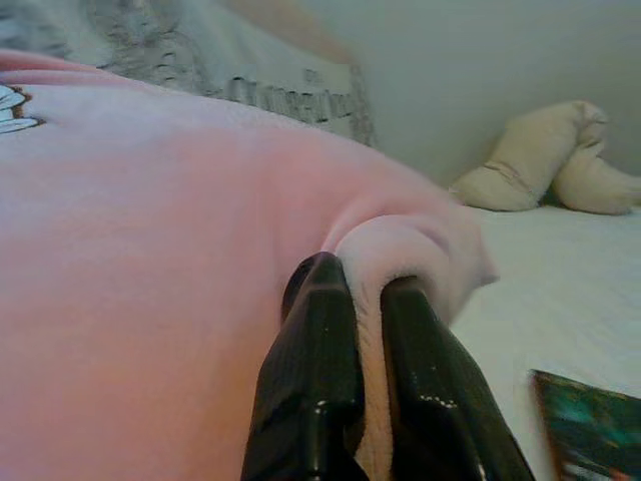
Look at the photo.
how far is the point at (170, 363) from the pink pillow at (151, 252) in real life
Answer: About 3.3 cm.
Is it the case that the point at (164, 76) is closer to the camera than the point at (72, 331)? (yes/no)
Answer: No.
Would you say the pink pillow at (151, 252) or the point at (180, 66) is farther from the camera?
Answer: The point at (180, 66).
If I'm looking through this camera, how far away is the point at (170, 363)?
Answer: About 8.6 cm.
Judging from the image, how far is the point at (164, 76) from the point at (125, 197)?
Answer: About 27.7 cm.
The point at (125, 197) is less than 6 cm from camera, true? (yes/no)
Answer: No.
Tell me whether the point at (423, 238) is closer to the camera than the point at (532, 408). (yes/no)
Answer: Yes.
